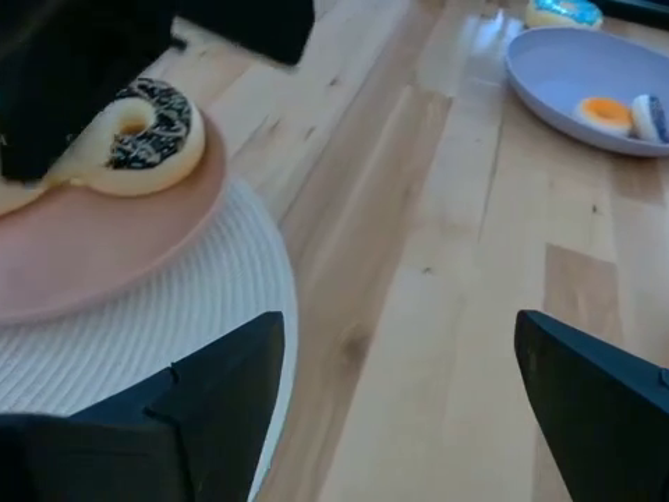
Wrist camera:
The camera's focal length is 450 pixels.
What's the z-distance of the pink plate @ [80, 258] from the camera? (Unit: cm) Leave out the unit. 24.1
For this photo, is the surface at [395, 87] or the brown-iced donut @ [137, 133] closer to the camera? brown-iced donut @ [137, 133]
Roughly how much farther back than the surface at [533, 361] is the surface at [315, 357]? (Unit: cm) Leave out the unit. 12.9
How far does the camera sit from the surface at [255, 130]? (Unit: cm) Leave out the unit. 33.7
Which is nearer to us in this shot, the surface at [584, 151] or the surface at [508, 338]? surface at [508, 338]
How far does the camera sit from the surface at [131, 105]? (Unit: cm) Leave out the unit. 27.6
